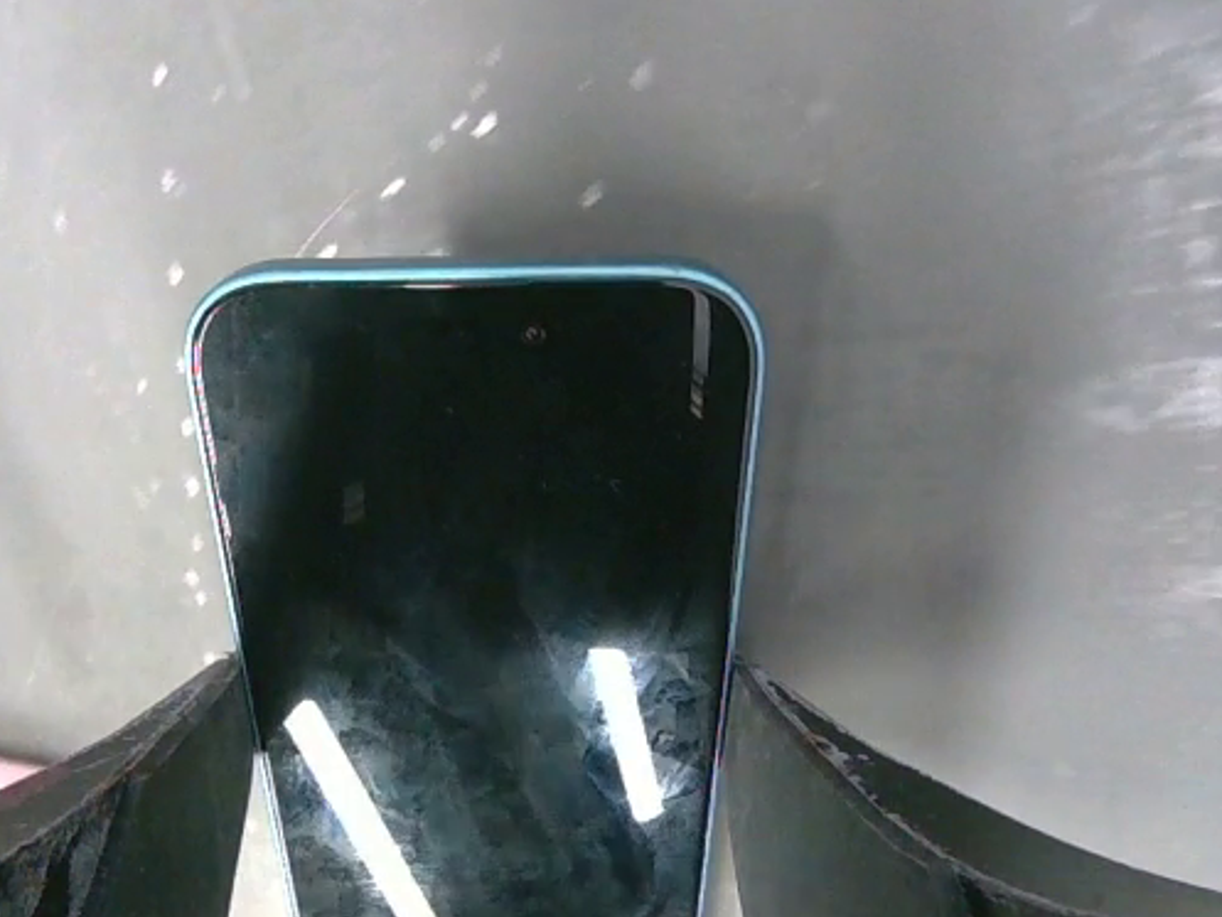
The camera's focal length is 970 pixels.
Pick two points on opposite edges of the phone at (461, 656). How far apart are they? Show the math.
Actual size ≈ 6.9 cm
Endpoints: (242, 656), (731, 656)
Size in pixels = 731 - 242 = 489 px
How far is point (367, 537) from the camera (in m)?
0.128
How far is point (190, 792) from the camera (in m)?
0.114
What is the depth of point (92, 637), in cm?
21.0
